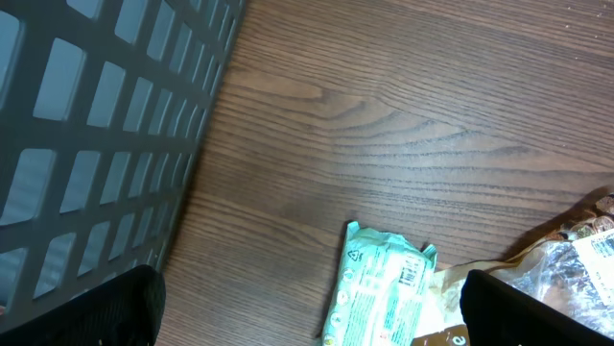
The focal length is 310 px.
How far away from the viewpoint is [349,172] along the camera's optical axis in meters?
0.282

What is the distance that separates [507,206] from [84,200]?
0.305m

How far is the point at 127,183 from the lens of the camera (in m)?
0.159

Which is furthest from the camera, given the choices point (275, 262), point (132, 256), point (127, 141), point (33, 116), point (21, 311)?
point (275, 262)

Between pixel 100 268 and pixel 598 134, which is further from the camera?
pixel 598 134

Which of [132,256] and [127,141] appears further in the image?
[132,256]

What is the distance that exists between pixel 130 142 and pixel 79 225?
43mm

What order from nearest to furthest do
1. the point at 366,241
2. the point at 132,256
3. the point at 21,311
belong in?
the point at 21,311, the point at 132,256, the point at 366,241

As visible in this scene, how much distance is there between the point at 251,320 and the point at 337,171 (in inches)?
6.34

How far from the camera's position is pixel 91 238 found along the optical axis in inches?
5.65

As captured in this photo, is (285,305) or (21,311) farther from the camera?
(285,305)

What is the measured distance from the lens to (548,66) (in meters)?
0.267

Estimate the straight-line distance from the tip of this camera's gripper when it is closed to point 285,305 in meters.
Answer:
0.214

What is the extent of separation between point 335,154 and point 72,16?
0.699 feet

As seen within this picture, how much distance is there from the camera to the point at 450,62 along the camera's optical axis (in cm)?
27.4

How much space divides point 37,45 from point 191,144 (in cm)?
15.1

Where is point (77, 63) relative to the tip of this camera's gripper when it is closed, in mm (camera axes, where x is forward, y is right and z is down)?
(8, -77, -71)

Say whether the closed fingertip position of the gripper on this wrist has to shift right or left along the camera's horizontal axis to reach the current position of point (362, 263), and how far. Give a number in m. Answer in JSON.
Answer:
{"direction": "right", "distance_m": 0.046}

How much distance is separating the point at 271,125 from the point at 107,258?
0.168m

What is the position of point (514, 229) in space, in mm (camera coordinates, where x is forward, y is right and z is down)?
(272, 182, 49)

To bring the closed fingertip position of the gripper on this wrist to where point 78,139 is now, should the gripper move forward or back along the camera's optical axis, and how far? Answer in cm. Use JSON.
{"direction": "forward", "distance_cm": 2.0}

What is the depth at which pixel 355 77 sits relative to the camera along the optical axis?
0.919 ft

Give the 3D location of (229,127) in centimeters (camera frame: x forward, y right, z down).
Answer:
(28.9, -7.2, -4.3)

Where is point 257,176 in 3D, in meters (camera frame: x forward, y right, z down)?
(0.288, -0.046, 0.003)

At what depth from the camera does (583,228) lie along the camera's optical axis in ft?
0.786

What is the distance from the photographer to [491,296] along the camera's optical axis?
8.1cm

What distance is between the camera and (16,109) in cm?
8.8
